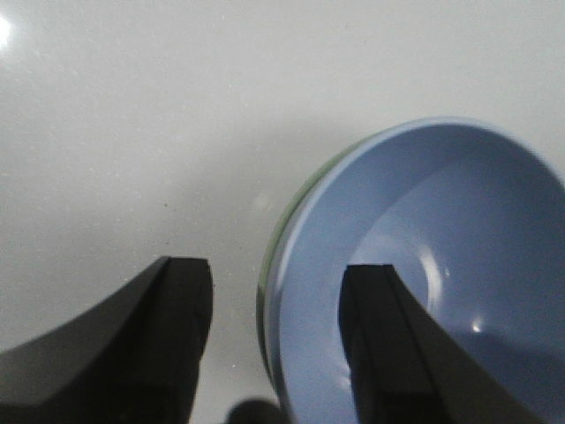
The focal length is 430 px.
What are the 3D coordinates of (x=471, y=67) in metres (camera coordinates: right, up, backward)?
(0.099, 0.066, -0.230)

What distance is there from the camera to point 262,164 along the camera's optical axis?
0.214 meters

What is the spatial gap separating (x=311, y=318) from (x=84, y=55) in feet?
0.514

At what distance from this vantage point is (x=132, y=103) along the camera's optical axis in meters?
0.204

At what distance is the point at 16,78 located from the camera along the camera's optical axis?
0.196 metres

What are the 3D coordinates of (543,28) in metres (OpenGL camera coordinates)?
(0.140, 0.088, -0.235)

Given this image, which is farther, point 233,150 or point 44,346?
point 233,150

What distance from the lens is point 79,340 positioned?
0.076 metres

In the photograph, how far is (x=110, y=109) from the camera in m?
0.203

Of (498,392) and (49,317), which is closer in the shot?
(498,392)

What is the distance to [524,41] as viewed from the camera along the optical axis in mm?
234

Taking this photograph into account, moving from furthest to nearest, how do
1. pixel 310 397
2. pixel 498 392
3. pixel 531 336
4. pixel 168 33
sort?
1. pixel 168 33
2. pixel 531 336
3. pixel 310 397
4. pixel 498 392

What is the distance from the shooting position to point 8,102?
19.6cm

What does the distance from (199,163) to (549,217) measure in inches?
6.00

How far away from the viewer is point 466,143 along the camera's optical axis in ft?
0.535

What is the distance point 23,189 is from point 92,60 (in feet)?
0.218

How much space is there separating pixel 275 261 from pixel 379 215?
0.067 metres

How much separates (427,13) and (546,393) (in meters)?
0.182

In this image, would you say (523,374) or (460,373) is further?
(523,374)

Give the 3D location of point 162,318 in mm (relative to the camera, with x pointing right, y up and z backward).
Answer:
(-25, -26, -91)

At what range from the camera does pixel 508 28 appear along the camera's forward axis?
232 millimetres

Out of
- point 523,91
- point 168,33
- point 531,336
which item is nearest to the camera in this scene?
point 531,336

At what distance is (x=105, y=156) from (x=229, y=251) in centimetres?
7.3
